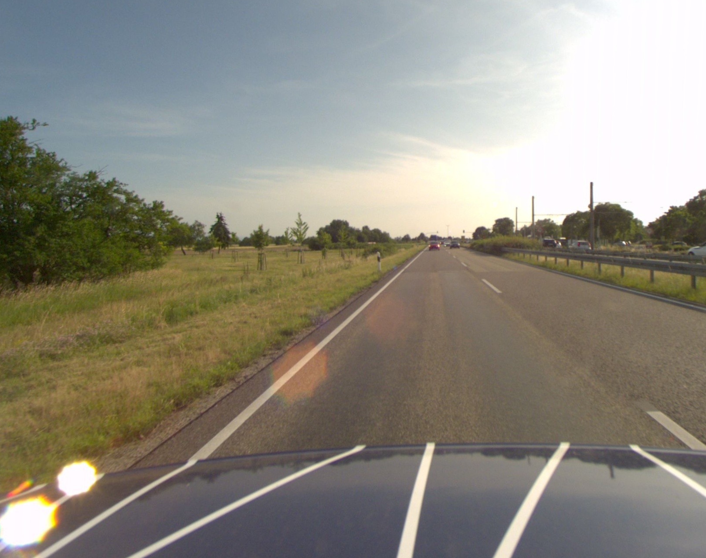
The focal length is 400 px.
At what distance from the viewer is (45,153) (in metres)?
17.6

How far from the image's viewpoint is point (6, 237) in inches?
752

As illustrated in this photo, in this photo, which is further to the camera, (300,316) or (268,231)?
(268,231)

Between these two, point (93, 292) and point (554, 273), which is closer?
point (554, 273)

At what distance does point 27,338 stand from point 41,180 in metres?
8.77

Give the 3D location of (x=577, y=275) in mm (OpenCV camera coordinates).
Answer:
(9544, -76, 15233)

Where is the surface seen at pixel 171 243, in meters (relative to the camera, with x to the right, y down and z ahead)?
(-10.14, -2.22, 25.83)

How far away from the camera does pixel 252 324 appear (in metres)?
9.08

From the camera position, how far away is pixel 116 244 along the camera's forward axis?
21665mm

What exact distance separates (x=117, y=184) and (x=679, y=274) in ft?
74.2

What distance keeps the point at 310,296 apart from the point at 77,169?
39.8 feet

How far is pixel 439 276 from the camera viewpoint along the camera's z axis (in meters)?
17.6

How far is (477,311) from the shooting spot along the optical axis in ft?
29.2

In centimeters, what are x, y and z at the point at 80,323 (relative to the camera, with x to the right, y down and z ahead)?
(-737, 118, 1318)

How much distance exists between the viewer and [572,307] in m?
8.50

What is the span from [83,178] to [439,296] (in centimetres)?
1690

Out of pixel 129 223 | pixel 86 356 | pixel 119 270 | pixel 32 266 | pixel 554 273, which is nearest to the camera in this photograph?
pixel 86 356

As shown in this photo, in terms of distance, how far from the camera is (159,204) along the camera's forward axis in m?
26.1

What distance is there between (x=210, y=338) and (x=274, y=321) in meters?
1.60

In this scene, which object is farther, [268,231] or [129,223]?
[268,231]

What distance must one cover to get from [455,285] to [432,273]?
5.20 metres

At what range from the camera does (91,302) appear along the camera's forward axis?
16.3 metres

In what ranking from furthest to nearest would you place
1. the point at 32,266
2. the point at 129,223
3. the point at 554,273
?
1. the point at 129,223
2. the point at 32,266
3. the point at 554,273
